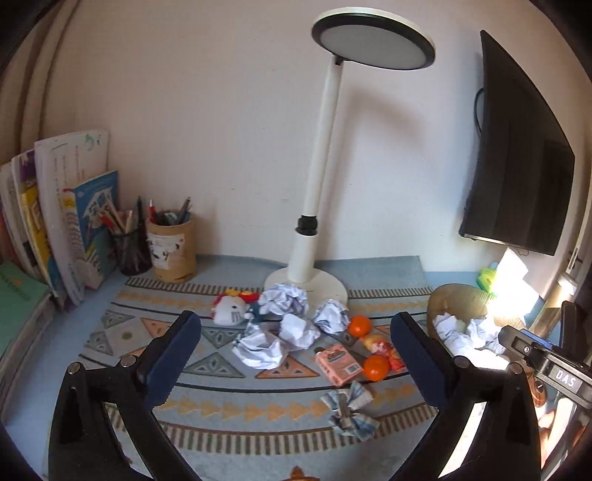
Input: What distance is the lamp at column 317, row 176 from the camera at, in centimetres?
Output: 36.0
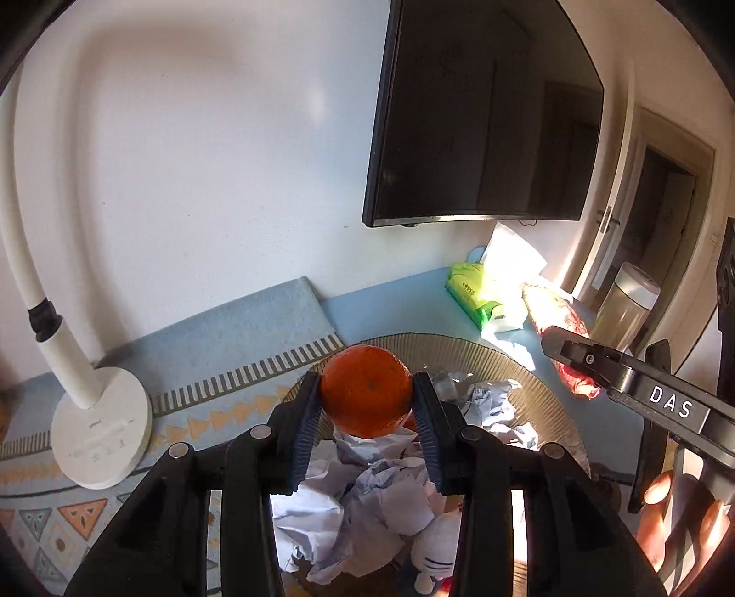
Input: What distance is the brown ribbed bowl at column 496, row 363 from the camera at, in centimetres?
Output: 26.7
